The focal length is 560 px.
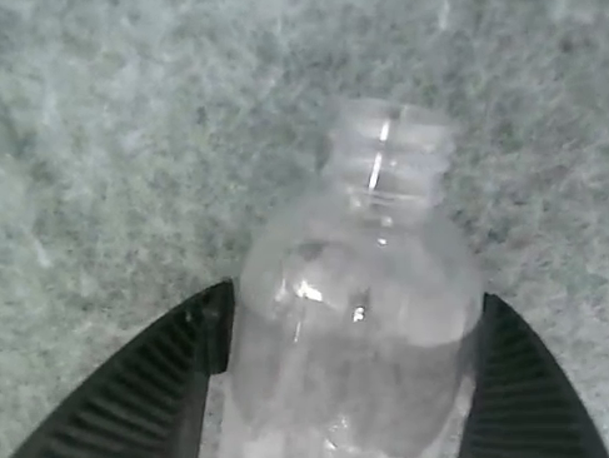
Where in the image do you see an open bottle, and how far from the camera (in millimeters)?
[389, 150], 114 millimeters

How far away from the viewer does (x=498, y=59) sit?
110mm

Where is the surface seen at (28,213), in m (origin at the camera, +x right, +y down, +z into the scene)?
(-0.058, -0.003, 0.118)

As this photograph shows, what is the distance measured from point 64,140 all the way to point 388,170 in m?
0.065

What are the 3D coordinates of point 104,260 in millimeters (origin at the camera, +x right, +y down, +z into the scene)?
(-44, 7, 123)

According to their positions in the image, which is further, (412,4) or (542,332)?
(542,332)

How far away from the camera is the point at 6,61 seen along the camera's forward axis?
10.6cm

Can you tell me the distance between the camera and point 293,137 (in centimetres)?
11.4

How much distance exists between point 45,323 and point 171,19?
0.074 meters

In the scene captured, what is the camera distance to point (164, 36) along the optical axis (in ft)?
0.345

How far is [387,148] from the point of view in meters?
0.114

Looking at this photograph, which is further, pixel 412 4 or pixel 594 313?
pixel 594 313

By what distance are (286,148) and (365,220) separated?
22mm

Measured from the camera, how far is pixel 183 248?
123mm

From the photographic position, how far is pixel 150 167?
115mm

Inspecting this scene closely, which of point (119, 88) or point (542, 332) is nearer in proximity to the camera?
point (119, 88)

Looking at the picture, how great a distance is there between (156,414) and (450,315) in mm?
61

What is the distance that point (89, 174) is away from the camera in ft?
0.379
